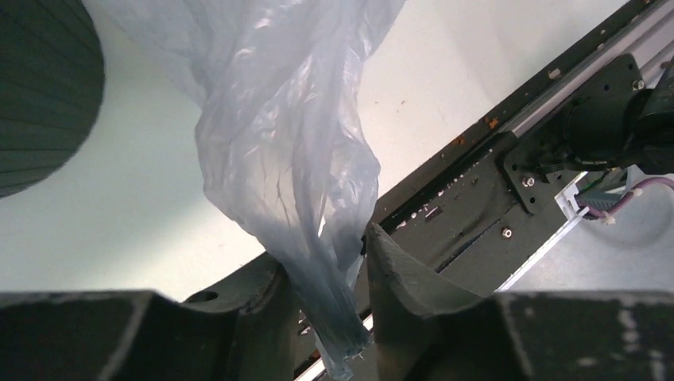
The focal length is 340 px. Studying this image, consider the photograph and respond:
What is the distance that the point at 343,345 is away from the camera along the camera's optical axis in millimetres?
117

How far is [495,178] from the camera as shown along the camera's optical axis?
329 mm

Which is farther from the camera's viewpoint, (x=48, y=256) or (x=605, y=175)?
(x=605, y=175)

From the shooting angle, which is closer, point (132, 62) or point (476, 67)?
point (132, 62)

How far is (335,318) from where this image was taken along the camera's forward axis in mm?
114

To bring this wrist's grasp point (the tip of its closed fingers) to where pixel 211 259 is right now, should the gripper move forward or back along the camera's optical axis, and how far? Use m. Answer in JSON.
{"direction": "forward", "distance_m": 0.115}

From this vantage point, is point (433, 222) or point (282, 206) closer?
point (282, 206)

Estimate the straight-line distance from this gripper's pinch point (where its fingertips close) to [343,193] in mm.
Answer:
32

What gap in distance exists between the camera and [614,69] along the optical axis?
0.356 meters

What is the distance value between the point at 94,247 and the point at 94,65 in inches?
4.89

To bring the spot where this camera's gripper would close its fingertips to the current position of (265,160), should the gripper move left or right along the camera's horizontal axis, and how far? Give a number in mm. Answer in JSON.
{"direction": "left", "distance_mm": 22}

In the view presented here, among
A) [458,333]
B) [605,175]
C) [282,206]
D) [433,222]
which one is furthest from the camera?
[605,175]

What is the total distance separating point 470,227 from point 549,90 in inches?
6.41

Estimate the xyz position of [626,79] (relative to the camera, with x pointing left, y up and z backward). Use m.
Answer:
(-0.307, 0.120, -0.361)

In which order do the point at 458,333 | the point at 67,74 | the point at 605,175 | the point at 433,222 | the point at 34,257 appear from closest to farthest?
1. the point at 458,333
2. the point at 67,74
3. the point at 34,257
4. the point at 433,222
5. the point at 605,175

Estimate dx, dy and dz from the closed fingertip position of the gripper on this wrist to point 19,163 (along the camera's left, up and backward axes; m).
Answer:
(0.168, 0.033, -0.030)

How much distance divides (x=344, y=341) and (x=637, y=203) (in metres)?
0.441

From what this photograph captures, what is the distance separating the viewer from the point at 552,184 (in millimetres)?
342

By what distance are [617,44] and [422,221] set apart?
0.960 ft

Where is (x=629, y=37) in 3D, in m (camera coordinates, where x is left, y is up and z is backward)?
(-0.315, 0.167, -0.367)

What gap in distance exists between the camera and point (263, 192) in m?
0.106

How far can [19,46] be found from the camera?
5.37 inches

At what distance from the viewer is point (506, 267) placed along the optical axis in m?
0.338

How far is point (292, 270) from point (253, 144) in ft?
0.138

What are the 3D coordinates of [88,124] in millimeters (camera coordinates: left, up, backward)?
(168, 45, -227)

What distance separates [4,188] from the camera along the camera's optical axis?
193 millimetres

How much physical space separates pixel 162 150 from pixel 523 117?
0.325 meters
